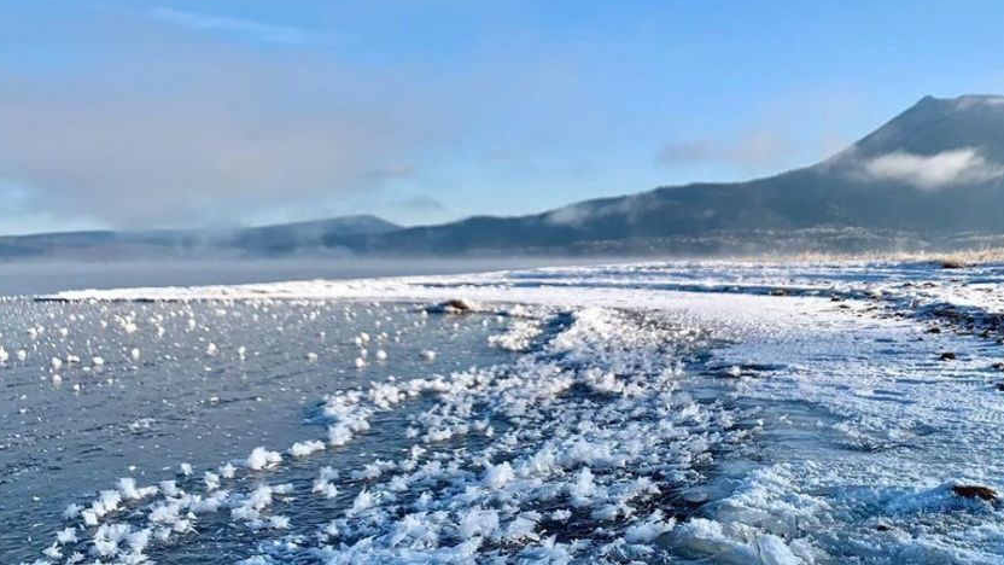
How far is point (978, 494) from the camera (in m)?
5.516
